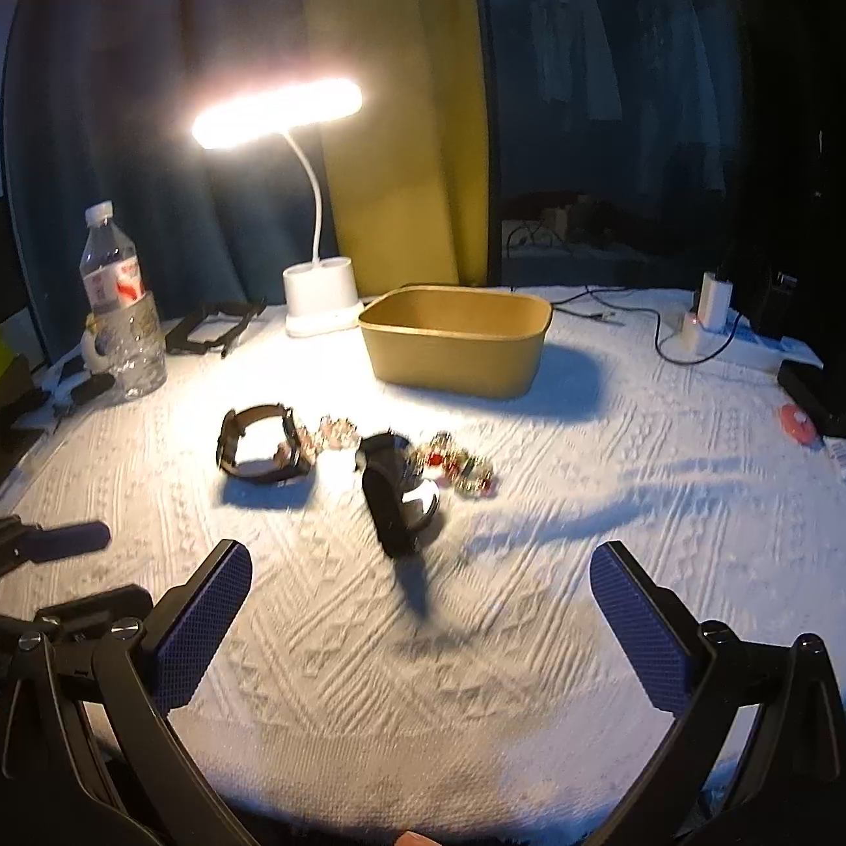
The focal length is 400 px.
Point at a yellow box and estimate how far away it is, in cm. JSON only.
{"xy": [457, 339], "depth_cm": 28.6}
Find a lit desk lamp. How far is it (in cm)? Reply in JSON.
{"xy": [319, 292], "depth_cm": 47.3}
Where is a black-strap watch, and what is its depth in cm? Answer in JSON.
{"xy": [262, 443], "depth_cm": 29.4}
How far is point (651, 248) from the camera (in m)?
0.510
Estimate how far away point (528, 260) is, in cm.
53.6
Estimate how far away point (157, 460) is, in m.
0.281
